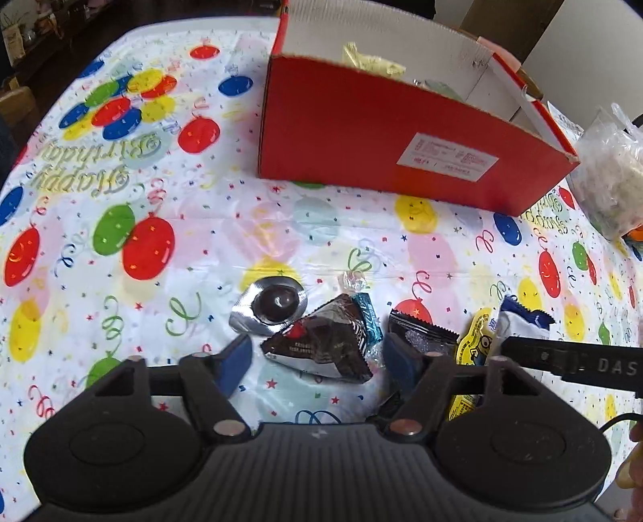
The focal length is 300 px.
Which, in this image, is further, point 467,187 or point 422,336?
point 467,187

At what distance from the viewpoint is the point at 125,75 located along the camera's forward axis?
0.856ft

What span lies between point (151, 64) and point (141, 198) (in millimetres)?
238

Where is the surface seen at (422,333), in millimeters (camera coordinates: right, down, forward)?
(67, 42, 181)

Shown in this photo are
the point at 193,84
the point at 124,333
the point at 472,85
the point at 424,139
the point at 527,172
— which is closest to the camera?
the point at 124,333

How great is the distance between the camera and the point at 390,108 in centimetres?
16.3

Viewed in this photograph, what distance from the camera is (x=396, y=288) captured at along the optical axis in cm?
21.1

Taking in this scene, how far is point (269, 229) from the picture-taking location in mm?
208

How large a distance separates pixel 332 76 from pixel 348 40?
22.3 cm

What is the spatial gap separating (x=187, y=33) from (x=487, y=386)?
0.532 meters

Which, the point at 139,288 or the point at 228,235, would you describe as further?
the point at 228,235

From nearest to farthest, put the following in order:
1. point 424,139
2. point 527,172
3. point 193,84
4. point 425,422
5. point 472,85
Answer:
point 425,422 < point 424,139 < point 527,172 < point 193,84 < point 472,85

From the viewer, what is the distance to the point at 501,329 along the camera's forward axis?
0.548ft

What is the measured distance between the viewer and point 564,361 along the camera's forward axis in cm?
10.6

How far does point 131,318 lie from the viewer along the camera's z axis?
162 millimetres

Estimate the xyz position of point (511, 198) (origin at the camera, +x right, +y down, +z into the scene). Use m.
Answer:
(0.192, -0.069, 0.249)

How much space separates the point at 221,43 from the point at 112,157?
0.246 metres

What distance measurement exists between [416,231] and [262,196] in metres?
0.126

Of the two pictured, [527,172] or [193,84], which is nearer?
[527,172]

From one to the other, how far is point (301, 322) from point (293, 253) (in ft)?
0.180

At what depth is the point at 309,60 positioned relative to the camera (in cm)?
13.3

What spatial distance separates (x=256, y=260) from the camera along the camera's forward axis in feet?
0.646

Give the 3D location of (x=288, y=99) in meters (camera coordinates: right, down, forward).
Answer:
(-0.017, -0.100, 0.159)
